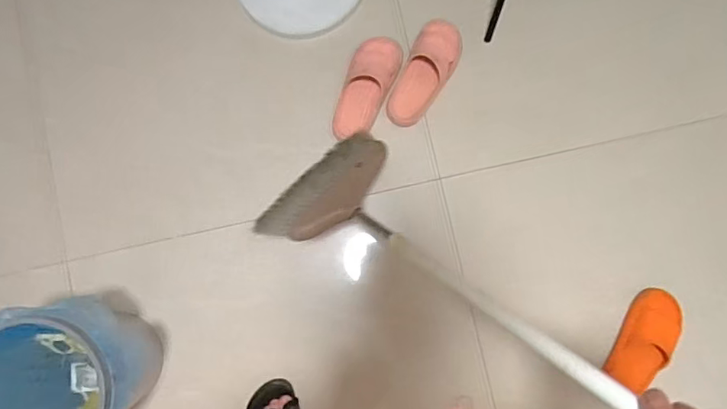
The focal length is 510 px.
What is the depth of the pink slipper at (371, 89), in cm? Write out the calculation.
Edge pixels: (389, 37), (339, 140)
Real size across the line of sight ≈ 23.6 cm
Size in pixels = √((389 - 339)² + (140 - 37)²) = 114 px
Distance from the camera = focal length × real size / size in pixels = 510 × 23.6 / 114 = 105.6 cm
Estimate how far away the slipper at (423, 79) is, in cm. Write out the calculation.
Edge pixels: (450, 22), (399, 125)
Real size across the line of sight ≈ 24.0 cm
Size in pixels = √((450 - 399)² + (125 - 22)²) = 115 px
Distance from the camera = focal length × real size / size in pixels = 510 × 24.0 / 115 = 106.4 cm
